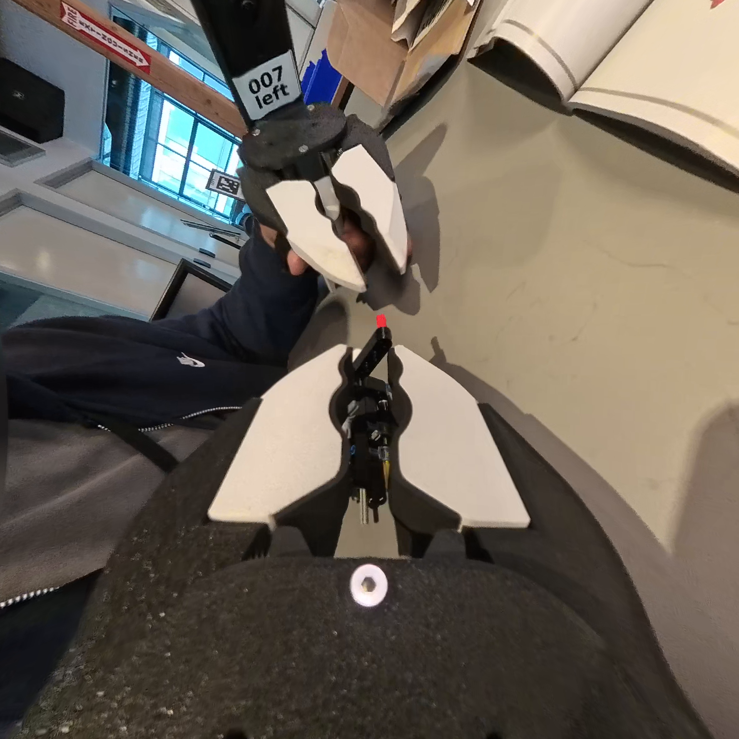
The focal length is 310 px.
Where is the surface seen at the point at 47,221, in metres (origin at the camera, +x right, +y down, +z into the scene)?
(-2.545, -1.165, 2.448)

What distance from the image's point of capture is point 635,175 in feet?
0.359

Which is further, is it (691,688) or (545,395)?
(545,395)

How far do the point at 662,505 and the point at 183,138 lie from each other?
606.5 cm

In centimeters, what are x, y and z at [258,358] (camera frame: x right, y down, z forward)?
(-14.1, -1.4, 39.3)

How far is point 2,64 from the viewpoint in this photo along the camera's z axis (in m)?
2.763

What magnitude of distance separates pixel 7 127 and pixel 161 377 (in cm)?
465.3

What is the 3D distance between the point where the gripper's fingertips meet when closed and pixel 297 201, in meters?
0.108

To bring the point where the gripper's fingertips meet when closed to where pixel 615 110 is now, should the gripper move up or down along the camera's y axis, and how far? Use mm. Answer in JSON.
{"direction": "up", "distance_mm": 79}

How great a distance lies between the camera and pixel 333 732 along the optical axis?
37 millimetres

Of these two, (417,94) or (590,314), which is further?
(417,94)

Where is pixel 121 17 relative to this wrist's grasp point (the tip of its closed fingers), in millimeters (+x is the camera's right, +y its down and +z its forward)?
(-2505, -3547, 2987)

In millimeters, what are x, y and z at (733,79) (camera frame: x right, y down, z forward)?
(91, -73, 78)

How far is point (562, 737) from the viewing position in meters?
0.037

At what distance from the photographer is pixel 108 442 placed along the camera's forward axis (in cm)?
28.8

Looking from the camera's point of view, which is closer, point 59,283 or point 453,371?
point 453,371

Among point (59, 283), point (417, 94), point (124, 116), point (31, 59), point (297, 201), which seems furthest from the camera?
point (124, 116)

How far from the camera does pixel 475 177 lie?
18.8 centimetres

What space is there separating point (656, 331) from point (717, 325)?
0.012m

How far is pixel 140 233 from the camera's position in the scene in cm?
279.2

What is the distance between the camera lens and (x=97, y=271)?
2354 mm

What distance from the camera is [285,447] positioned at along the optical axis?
0.078 metres

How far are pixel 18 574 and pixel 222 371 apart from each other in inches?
8.16

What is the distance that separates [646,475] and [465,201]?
0.170 m

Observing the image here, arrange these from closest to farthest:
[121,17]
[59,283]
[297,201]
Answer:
[297,201] → [59,283] → [121,17]

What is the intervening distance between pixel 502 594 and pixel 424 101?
1.218 ft

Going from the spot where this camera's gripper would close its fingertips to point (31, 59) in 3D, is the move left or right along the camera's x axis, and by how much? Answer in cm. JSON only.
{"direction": "left", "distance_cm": 312.5}
